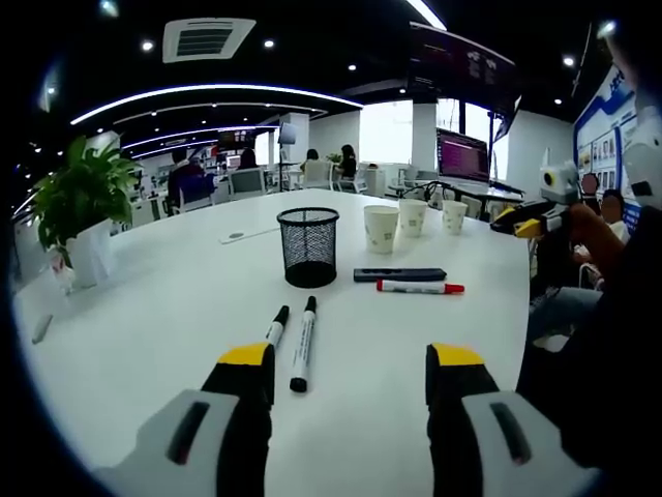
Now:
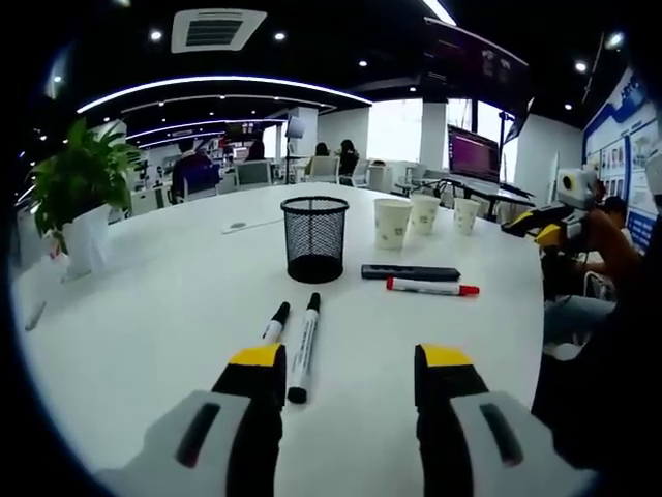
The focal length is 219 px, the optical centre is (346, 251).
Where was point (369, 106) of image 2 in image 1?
[360, 109]
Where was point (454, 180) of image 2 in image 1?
[444, 182]
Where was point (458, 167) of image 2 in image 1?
[447, 169]
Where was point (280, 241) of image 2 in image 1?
[277, 250]
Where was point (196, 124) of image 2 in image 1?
[188, 133]
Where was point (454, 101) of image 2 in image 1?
[443, 102]
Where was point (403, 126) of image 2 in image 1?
[394, 128]
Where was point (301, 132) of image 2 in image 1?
[293, 138]
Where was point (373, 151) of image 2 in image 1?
[365, 155]
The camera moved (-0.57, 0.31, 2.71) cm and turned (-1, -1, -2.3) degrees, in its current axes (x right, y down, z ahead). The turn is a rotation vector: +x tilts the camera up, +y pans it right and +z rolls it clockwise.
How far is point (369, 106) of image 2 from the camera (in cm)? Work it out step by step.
Match in image 1: (360, 109)
Lens distortion: too large to triangulate
Estimated depth ~ 488.1 cm
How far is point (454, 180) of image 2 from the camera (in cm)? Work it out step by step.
Match in image 1: (444, 182)
Lens distortion: too large to triangulate
Estimated depth ~ 76.5 cm
